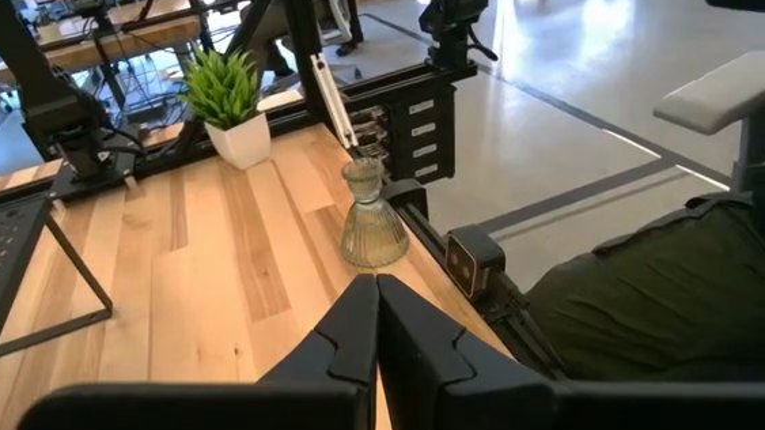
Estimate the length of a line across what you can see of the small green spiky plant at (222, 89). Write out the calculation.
Actual span ≈ 10.1 cm
Opposite edges: (187, 85), (257, 93)
Apparent span = sqrt((257 - 187)^2 + (93 - 85)^2) = 70 px
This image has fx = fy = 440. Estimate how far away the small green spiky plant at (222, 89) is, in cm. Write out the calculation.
Distance from the camera = focal length * actual span / apparent span = 440 * 10.1 / 70 = 63.5 cm
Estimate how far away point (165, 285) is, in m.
0.51
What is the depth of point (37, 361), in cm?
44.5
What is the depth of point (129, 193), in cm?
72.0
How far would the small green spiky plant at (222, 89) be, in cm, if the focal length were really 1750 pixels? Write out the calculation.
Distance from the camera = focal length * actual span / apparent span = 1750 * 10.1 / 70 = 252.5 cm
